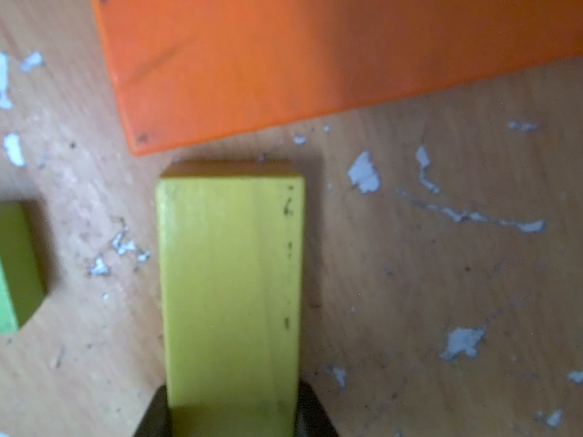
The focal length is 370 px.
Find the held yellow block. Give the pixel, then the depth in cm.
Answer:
(231, 280), 7.4 cm

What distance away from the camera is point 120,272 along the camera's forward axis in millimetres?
83

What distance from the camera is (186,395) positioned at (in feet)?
0.26

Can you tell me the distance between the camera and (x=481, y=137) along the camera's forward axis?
0.09 m

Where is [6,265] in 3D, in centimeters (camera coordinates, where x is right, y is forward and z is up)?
(-6.1, 6.8, -1.0)

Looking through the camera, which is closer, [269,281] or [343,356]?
[269,281]

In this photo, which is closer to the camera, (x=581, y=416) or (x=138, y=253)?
(x=138, y=253)

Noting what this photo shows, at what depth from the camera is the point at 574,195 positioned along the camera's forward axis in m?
0.10

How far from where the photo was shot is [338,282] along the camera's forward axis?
0.310 feet

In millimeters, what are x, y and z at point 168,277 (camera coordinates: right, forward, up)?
(-25, 71, -11)

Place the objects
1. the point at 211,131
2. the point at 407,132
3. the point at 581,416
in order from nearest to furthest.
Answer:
the point at 211,131
the point at 407,132
the point at 581,416

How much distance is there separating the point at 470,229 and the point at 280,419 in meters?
0.06

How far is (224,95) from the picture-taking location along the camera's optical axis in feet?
0.21

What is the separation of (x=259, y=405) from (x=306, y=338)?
2.1cm

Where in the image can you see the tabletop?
(489, 268)

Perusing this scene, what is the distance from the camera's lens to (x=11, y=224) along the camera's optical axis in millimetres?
71

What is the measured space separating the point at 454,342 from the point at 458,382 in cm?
1.2

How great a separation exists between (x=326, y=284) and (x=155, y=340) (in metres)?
0.04

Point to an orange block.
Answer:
(348,30)

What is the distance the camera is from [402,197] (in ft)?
0.30
